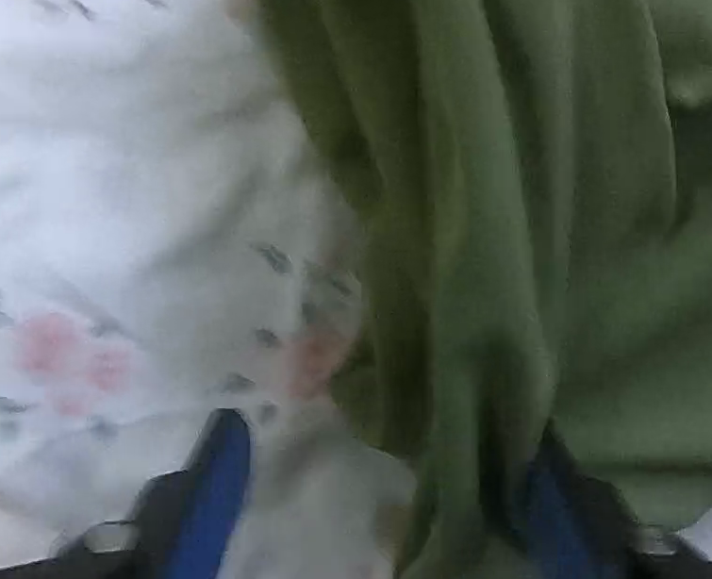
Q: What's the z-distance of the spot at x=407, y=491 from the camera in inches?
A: 6.5 inches
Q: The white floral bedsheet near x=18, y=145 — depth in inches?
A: 5.8 inches
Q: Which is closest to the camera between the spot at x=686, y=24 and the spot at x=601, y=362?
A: the spot at x=686, y=24
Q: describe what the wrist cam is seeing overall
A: Green cloth hangs in folds or lies bunched over the right side of the view, next to a white fabric with pink flowers and dark leaf marks on the left. Two dark gripper fingers with blue inner faces reach in from the bottom corners. The image is a bit blurry.
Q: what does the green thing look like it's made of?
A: It looks like a soft, smooth woven fabric.
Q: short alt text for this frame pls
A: Gripper over green cloth and floral fabric
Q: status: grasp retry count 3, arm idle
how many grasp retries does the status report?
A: The status reports 3 grasp retries.
